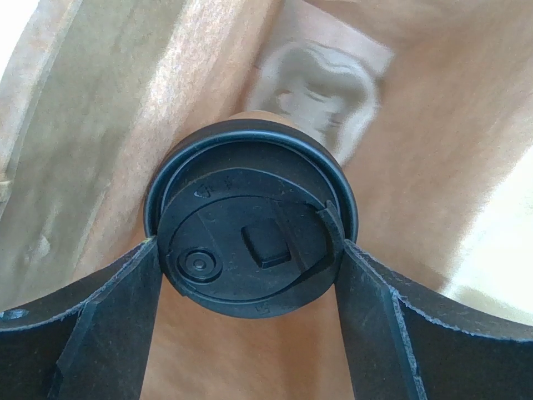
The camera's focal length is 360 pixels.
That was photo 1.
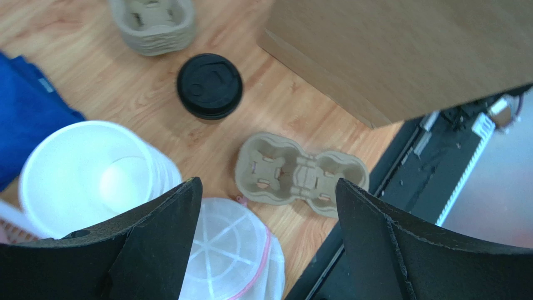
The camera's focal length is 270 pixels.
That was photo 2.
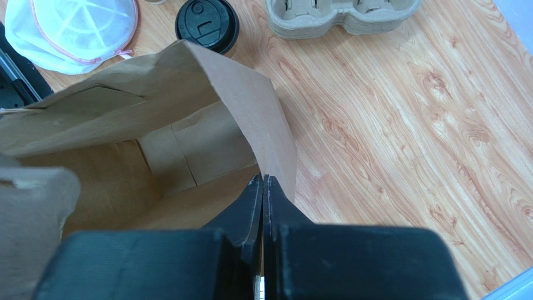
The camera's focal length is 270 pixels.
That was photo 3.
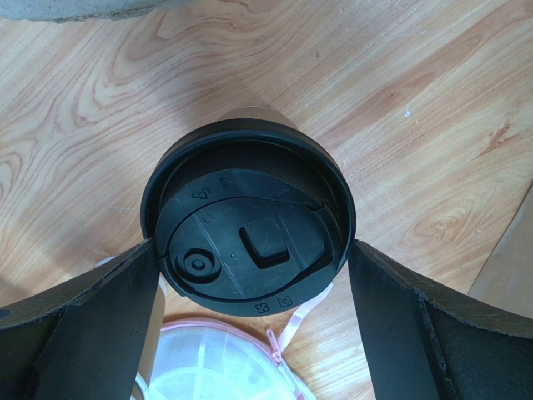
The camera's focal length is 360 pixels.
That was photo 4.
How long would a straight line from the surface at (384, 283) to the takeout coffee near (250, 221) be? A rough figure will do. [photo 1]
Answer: 0.05 metres
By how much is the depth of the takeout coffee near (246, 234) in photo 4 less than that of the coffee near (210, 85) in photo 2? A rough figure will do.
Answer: 0.21 metres
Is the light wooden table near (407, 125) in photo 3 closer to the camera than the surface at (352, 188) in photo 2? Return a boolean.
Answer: false
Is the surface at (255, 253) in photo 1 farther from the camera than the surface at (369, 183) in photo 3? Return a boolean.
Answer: false
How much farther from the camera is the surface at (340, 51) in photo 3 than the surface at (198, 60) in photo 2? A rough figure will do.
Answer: 0.11 metres
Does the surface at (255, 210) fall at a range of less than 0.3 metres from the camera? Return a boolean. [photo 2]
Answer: false
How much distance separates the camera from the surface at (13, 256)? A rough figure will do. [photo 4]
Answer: 0.27 metres
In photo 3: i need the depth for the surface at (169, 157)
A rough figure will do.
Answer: 0.44 metres
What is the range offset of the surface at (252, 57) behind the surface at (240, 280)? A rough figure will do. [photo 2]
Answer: 0.12 metres
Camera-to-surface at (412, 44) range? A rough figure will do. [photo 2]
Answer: 0.29 metres
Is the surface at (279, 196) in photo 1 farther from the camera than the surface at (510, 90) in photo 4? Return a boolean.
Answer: false
